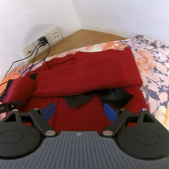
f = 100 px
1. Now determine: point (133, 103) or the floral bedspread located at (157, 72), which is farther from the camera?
The floral bedspread located at (157, 72) lies farther out.
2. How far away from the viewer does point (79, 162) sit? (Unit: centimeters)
The depth is 3.5 centimeters.
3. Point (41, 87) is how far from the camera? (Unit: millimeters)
About 291 millimeters from the camera.
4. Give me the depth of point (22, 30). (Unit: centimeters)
Roughly 38.7 centimeters from the viewpoint.
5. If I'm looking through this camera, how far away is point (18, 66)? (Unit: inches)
18.8 inches, roughly.
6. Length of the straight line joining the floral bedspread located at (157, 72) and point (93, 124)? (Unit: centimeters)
Close to 22.0 centimeters.
